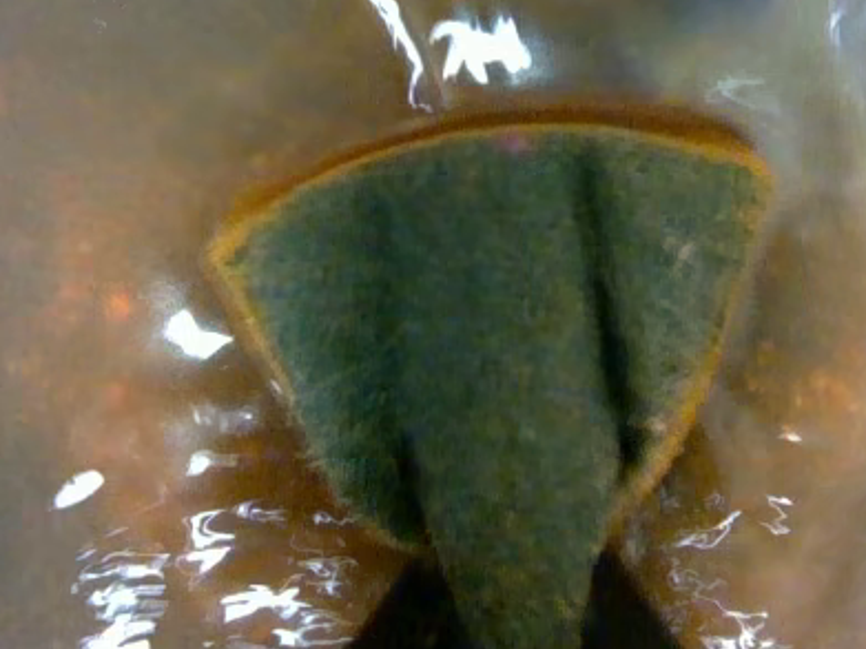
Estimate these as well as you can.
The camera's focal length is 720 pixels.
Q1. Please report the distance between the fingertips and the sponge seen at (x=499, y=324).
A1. 0.035 metres away.

